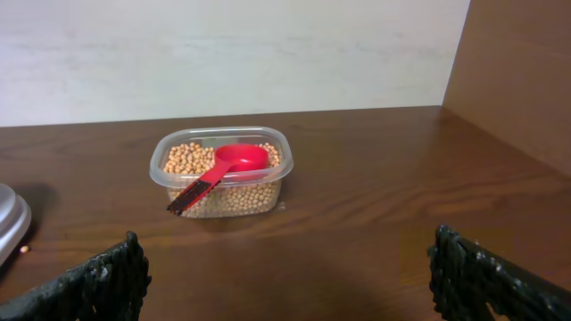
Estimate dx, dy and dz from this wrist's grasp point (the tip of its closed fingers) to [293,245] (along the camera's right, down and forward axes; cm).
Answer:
(1.2, 5.9, 21.8)

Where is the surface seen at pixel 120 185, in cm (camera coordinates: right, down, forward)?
(-22.1, 3.7, 39.3)

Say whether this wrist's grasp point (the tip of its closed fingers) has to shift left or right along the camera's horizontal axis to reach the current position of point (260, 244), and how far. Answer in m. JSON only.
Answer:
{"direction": "left", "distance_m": 0.024}

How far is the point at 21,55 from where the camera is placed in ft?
1.558

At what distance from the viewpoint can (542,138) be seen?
488mm

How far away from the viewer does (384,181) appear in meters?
0.423

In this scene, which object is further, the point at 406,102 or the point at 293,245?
the point at 406,102

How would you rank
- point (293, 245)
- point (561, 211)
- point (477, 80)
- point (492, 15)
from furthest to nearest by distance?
point (477, 80)
point (492, 15)
point (561, 211)
point (293, 245)

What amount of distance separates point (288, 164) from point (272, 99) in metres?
0.321

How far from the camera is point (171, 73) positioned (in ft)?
1.778

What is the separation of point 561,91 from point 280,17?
1.573ft

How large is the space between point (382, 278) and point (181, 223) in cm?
22.5

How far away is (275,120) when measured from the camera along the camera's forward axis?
1.960ft

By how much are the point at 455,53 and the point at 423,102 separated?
0.127 meters

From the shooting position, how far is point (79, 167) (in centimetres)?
43.0

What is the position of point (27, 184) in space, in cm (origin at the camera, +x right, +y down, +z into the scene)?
(-35.1, 3.5, 39.4)

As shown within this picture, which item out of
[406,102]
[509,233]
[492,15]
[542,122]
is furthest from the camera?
[406,102]

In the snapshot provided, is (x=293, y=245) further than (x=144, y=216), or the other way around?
(x=144, y=216)

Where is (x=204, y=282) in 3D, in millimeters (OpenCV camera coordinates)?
(-73, 116, 271)

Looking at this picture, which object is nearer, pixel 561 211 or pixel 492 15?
pixel 561 211

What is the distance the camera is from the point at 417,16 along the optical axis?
595mm

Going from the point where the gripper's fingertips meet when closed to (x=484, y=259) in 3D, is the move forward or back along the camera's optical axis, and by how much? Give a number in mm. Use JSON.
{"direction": "back", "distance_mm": 25}

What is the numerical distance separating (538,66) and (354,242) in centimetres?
46.4

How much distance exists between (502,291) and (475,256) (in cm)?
1.0

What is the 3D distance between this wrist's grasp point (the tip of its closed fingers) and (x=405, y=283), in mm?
232

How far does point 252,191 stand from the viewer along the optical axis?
32.1 cm

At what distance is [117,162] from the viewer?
44.4 cm
